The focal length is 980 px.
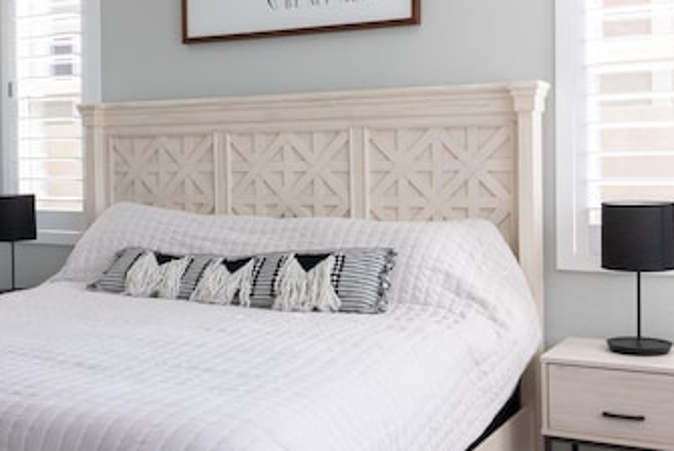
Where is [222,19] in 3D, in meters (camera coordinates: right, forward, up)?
(-0.50, 4.19, 0.90)

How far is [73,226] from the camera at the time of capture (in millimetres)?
4609

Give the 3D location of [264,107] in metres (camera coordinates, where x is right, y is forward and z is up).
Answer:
(-0.30, 4.01, 0.49)

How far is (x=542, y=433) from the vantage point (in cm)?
325

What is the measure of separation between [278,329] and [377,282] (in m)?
0.48

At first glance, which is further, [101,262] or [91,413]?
[101,262]

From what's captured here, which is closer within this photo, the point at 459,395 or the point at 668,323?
the point at 459,395

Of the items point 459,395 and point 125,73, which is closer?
point 459,395

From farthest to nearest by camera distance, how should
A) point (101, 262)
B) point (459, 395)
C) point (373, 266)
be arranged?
point (101, 262), point (373, 266), point (459, 395)

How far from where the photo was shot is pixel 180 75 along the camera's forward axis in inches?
171

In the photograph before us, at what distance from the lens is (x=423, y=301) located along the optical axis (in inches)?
127

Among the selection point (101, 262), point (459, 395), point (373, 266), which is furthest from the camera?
point (101, 262)

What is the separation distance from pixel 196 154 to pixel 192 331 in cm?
149

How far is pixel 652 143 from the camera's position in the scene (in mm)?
3454

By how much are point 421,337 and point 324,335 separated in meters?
0.28

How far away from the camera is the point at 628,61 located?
3.47 metres

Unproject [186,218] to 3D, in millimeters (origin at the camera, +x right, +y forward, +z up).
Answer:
(-611, 3916, 28)

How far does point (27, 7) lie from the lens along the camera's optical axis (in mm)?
4701

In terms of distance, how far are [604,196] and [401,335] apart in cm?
112

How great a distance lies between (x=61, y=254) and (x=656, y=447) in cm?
283

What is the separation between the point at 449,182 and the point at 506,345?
77cm

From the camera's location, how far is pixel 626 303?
3.53 metres

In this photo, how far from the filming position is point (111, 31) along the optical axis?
176 inches
